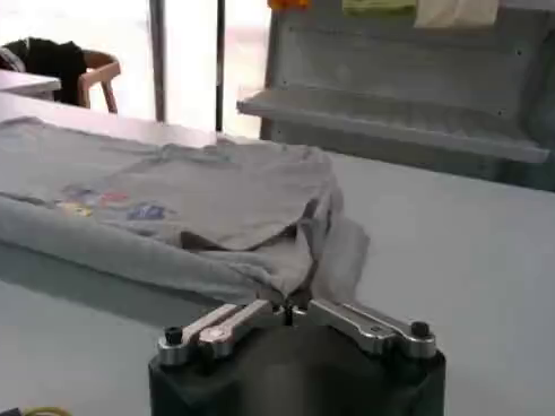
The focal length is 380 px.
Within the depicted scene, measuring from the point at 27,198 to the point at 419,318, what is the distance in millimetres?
388

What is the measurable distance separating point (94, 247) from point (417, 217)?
1.108 feet

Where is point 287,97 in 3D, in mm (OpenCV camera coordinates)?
(34, -372, 1276)

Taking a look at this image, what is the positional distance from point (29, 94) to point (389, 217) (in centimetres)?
92.1

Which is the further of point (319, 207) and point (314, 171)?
point (314, 171)

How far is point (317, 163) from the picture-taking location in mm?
532

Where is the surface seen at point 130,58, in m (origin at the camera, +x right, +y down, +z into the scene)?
(-0.768, -0.780, 1.955)

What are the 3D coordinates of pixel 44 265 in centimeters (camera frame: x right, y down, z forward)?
(-18.8, 4.6, 29.8)

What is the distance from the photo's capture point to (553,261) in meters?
0.371

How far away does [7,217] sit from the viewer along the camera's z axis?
0.309m

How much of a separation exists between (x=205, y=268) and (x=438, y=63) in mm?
1310

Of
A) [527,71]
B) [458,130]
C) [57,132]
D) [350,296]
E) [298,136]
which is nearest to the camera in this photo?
[350,296]

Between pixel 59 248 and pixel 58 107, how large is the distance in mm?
548

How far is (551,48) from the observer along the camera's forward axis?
1.126 metres

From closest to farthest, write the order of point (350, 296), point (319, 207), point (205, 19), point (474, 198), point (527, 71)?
point (350, 296), point (319, 207), point (474, 198), point (527, 71), point (205, 19)

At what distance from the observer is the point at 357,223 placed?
0.401m

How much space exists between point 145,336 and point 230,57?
5.534ft

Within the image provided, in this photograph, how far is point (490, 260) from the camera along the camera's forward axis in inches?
14.26

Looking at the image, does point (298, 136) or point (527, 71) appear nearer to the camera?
point (527, 71)

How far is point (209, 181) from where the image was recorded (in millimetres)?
464

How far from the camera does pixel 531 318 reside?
292 mm

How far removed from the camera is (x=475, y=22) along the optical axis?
0.922 m
